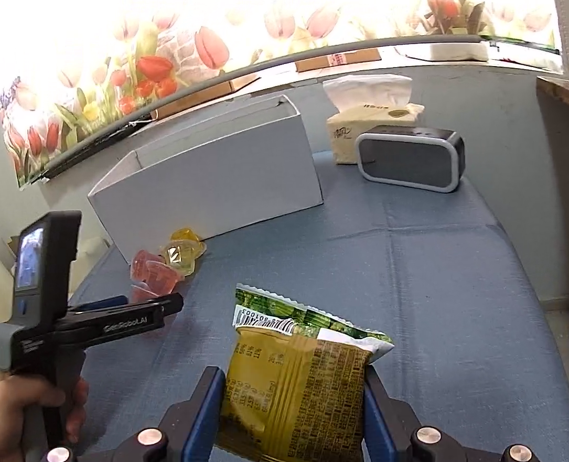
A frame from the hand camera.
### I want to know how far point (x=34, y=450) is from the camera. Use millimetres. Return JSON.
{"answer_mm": 142}

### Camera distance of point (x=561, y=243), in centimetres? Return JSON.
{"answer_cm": 64.3}

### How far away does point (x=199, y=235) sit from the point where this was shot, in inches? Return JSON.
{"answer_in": 16.2}

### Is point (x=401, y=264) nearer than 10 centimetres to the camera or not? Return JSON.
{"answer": false}

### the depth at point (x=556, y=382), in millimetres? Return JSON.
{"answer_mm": 141}

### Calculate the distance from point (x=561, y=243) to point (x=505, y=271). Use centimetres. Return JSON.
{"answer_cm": 69.5}

